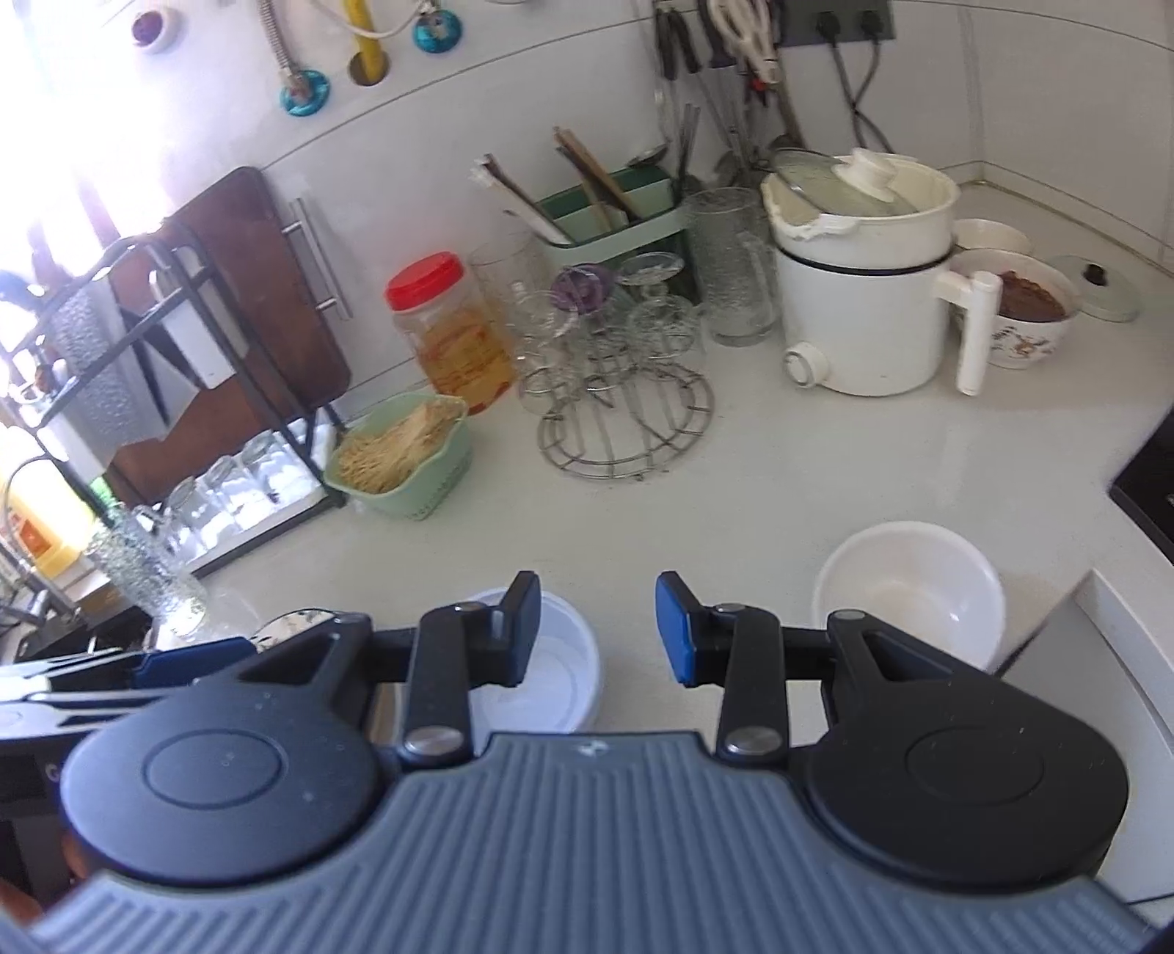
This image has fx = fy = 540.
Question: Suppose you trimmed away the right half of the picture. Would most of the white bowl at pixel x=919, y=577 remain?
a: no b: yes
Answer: a

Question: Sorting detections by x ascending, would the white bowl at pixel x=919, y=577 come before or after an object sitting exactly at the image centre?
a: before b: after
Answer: b

